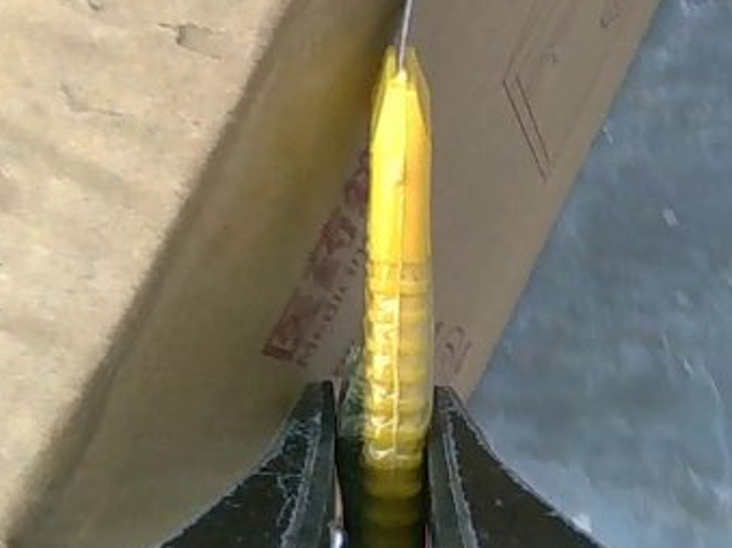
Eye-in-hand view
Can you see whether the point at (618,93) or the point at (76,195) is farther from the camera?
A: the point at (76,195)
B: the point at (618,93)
B
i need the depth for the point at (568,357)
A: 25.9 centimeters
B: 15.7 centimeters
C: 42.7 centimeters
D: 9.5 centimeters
A
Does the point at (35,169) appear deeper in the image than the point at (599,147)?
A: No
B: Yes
A
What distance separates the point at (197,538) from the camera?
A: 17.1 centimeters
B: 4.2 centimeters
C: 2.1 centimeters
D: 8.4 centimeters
D
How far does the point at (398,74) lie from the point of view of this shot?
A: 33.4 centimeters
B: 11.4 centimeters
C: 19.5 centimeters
B
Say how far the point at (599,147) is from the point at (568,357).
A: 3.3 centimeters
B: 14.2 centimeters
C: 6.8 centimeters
C
